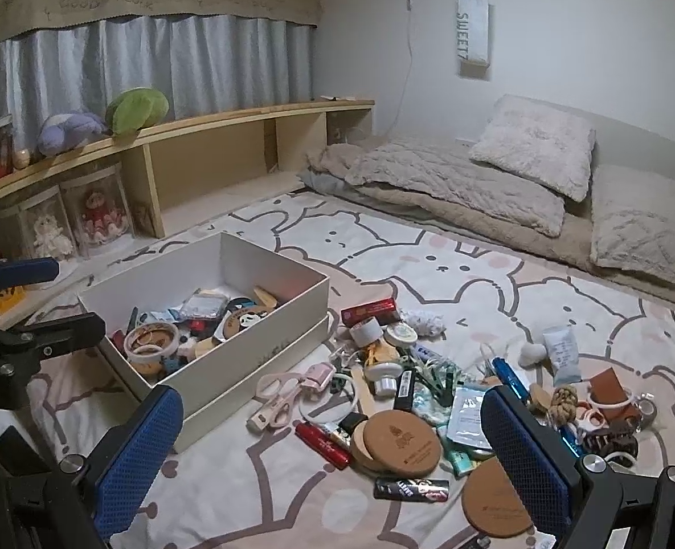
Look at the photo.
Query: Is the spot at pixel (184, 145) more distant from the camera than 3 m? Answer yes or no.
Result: no
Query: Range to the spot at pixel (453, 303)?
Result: 65.8 cm
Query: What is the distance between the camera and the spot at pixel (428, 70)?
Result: 122.1 cm
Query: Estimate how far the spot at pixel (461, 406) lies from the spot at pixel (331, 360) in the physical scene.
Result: 20.1 cm
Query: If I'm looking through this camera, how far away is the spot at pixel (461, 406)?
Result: 40.7 cm
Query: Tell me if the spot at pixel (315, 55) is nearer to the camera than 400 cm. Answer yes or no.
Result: yes
